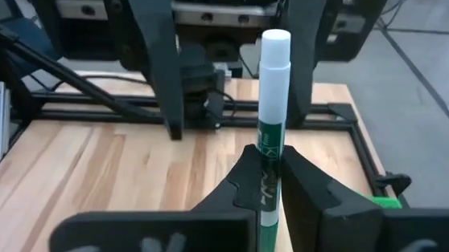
tool tip to the white cap: 5 cm
